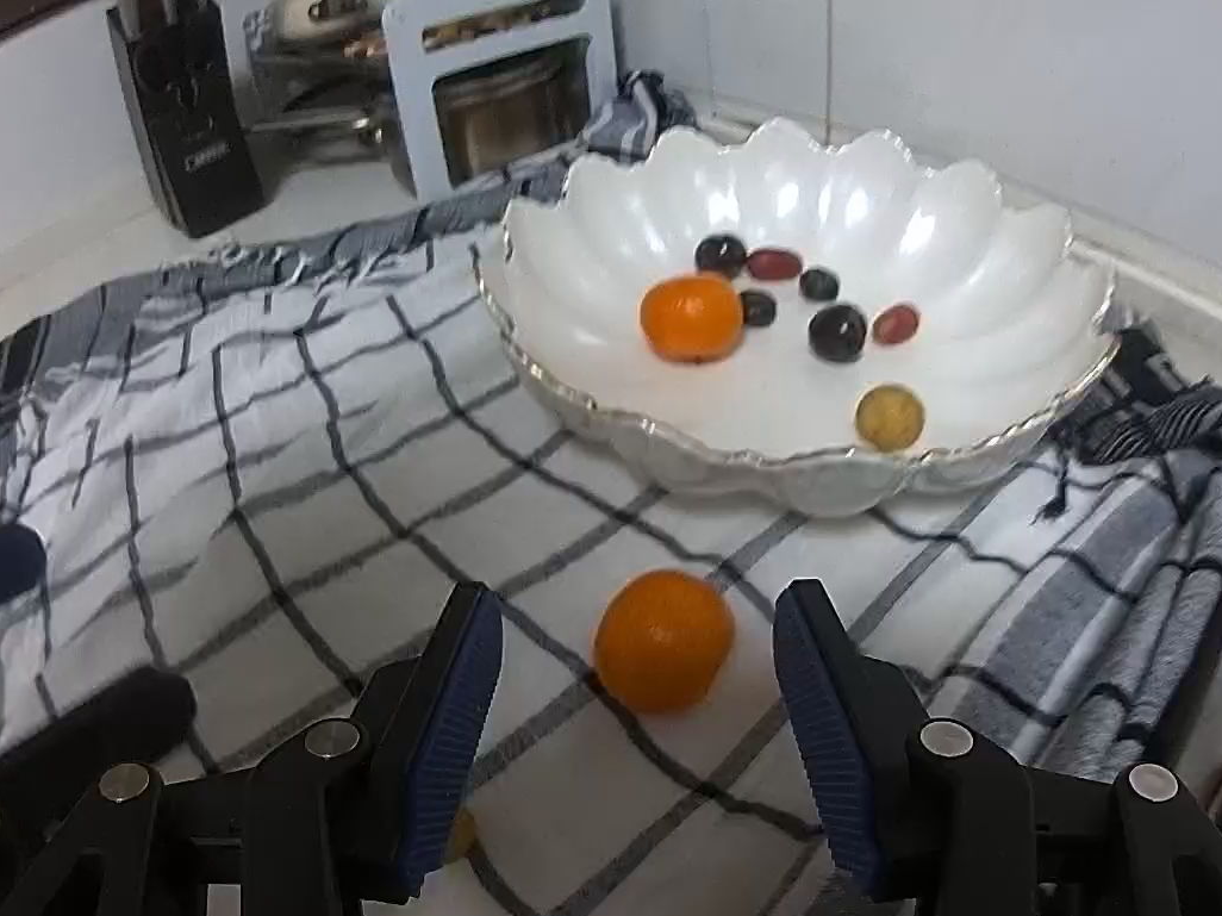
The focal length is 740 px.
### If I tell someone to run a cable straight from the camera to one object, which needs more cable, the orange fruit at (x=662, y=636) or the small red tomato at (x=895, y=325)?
the small red tomato

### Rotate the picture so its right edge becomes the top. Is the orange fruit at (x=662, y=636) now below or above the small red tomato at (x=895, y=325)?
below

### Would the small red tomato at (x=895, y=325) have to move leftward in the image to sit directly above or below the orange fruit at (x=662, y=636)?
yes

